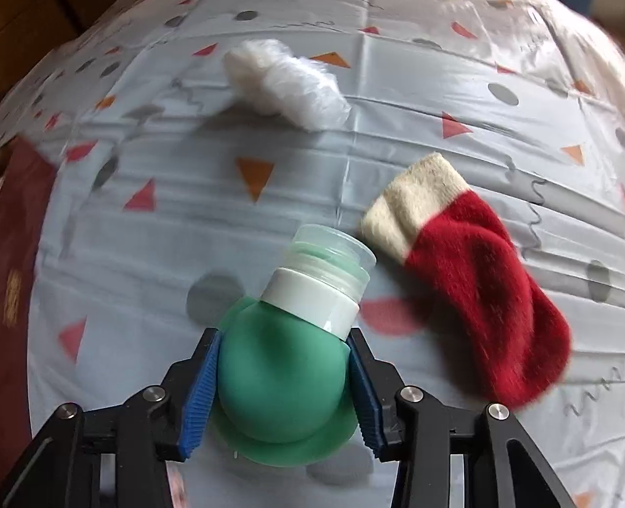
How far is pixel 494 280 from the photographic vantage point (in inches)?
4.74

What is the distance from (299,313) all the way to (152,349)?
0.09 metres

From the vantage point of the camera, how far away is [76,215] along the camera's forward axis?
6.75 inches

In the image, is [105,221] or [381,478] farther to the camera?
[105,221]

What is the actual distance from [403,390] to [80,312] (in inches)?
6.91

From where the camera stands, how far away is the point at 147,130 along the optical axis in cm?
19.5

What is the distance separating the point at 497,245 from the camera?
12.3 centimetres

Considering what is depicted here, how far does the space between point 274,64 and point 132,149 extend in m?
0.12

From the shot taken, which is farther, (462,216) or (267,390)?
(462,216)

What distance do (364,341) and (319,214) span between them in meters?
0.08

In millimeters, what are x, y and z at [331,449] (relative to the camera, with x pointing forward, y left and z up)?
(92, -8, -69)

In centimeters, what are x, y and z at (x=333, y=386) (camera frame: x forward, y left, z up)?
(9.3, -0.8, -4.3)

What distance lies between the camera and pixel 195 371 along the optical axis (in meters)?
0.08

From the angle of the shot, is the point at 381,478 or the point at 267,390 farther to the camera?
the point at 381,478

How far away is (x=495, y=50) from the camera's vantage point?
23.1 cm

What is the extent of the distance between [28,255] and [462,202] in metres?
0.29

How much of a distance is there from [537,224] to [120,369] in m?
0.26

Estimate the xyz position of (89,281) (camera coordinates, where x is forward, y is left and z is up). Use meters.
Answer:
(0.148, 0.134, -0.017)

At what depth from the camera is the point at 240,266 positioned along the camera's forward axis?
151mm

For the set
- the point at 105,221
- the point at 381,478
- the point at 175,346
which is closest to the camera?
the point at 381,478

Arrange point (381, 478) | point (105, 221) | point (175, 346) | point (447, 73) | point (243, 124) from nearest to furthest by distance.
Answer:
point (381, 478)
point (175, 346)
point (105, 221)
point (243, 124)
point (447, 73)

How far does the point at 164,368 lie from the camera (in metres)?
0.13

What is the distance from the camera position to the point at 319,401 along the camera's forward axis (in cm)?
9.0
